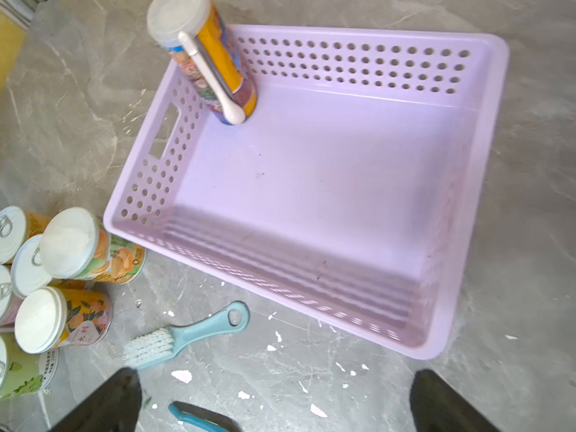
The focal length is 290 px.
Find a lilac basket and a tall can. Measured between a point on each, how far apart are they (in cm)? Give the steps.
Lilac basket: at (317, 203), depth: about 33.9 cm
Tall can: at (182, 10), depth: about 27.5 cm
Difference in the image plane: about 21.7 cm
Depth difference = 33.9 - 27.5 = 6.4 cm
Straight-line distance = sqrt(difference in the image plane^2 + depth difference^2) = sqrt(21.7^2 + 6.4^2) = 22.6 cm
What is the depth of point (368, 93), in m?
0.346
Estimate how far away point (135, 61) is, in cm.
50.1
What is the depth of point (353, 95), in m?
0.358
